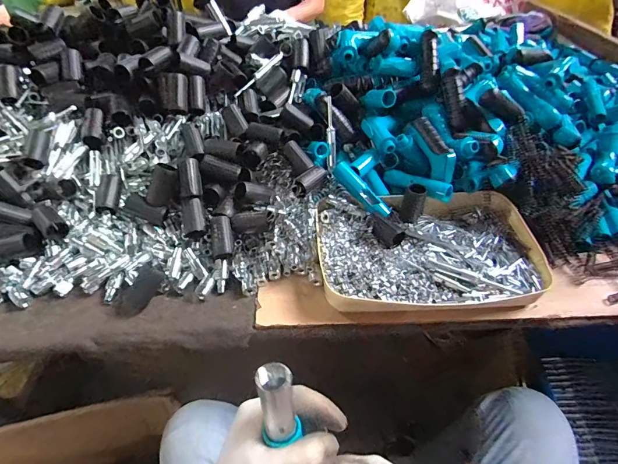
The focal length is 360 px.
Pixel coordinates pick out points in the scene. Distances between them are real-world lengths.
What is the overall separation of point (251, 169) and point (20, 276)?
38.9 centimetres

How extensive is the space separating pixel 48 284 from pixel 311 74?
1.982 ft

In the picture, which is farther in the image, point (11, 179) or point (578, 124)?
point (578, 124)

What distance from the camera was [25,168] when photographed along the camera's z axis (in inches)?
24.43

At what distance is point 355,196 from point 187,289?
31.5 centimetres

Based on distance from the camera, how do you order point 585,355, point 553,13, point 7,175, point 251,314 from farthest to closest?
point 553,13
point 585,355
point 7,175
point 251,314

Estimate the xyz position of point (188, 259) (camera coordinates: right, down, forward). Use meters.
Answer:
(-0.192, 0.044, 0.578)

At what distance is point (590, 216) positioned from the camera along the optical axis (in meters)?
0.621

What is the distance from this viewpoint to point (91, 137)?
0.652 meters

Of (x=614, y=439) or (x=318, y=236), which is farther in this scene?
(x=614, y=439)

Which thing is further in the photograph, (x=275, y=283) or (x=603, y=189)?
(x=603, y=189)

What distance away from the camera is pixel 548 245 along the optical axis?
601 mm

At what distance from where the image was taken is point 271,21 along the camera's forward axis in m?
0.803

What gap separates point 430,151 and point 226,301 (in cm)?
42.2

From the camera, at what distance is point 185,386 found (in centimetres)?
103.4

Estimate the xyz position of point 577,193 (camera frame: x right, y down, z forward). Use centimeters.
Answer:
(46.5, -6.6, 62.8)

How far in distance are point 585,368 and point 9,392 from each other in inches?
54.00

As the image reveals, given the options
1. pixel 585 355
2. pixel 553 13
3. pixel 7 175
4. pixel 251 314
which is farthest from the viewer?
pixel 553 13

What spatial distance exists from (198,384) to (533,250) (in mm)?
917

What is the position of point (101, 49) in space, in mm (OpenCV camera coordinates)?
(-415, -363, 726)

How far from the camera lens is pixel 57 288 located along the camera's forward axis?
0.559m

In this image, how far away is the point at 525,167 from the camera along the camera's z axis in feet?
2.041

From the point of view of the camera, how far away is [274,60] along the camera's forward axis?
739mm
